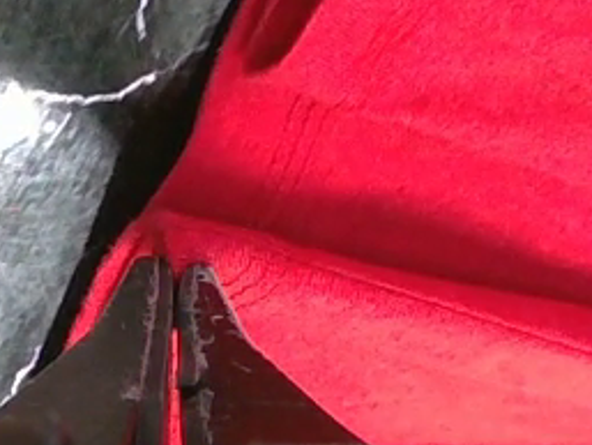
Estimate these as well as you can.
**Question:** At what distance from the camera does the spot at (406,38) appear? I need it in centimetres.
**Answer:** 15.3 centimeters.

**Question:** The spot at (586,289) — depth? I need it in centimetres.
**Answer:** 21.6 centimeters.

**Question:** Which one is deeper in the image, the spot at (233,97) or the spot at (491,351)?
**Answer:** The spot at (491,351).

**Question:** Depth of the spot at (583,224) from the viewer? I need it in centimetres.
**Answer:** 20.1 centimeters.

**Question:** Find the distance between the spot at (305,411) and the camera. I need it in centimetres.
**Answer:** 8.6 centimeters.

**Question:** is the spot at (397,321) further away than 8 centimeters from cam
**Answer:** Yes.

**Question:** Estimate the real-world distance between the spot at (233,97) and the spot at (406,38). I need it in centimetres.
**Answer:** 3.1 centimeters.

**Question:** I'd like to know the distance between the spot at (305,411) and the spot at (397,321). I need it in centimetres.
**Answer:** 11.4 centimeters.

